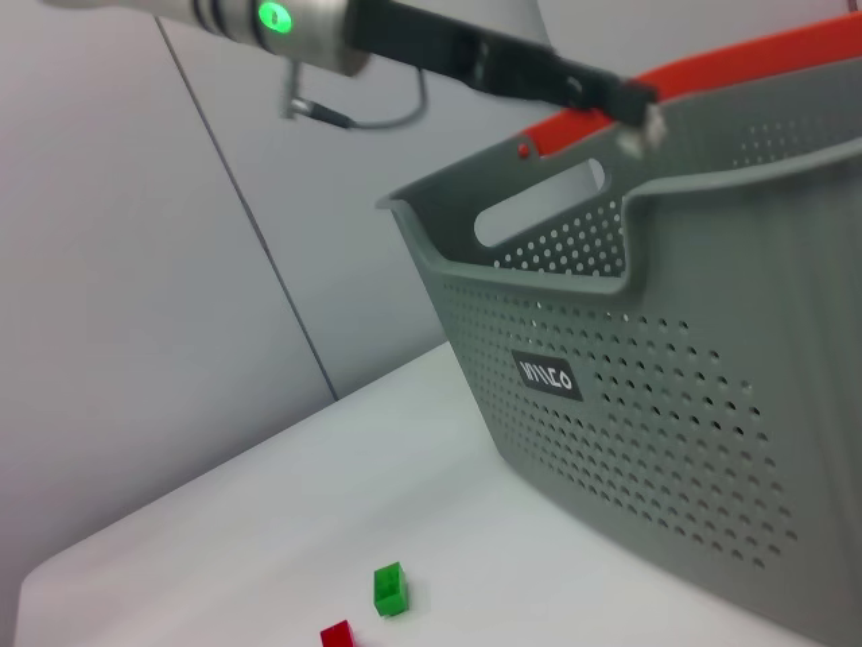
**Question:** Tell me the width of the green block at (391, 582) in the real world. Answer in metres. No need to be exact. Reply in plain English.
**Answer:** The breadth of the green block at (391, 582) is about 0.02 m.

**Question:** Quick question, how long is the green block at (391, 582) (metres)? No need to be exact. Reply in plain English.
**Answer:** The estimate for the length of the green block at (391, 582) is 0.03 m.

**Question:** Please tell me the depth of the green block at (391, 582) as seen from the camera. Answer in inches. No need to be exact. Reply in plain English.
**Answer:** The green block at (391, 582) is at a depth of 18 in.

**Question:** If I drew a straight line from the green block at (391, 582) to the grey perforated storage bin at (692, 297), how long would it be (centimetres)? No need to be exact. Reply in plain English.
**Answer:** The direct distance between the green block at (391, 582) and the grey perforated storage bin at (692, 297) works out to 26 cm.

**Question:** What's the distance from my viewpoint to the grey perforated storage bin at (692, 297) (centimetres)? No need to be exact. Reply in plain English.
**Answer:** The grey perforated storage bin at (692, 297) lies at roughly 27 cm from the camera.

